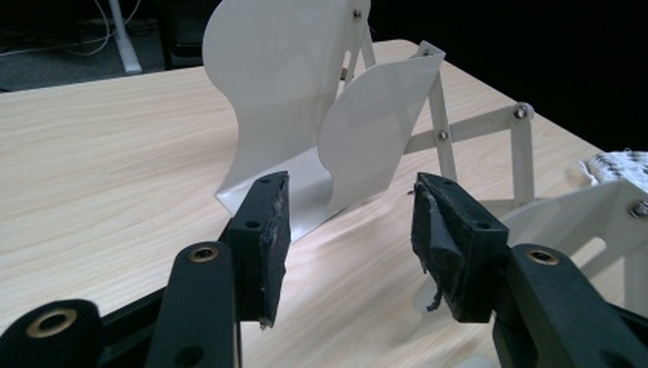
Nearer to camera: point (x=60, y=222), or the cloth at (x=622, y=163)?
Point (x=60, y=222)
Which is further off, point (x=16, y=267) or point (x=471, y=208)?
Point (x=16, y=267)
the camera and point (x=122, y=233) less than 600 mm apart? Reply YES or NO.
YES
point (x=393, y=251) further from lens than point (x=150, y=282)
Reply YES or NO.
YES
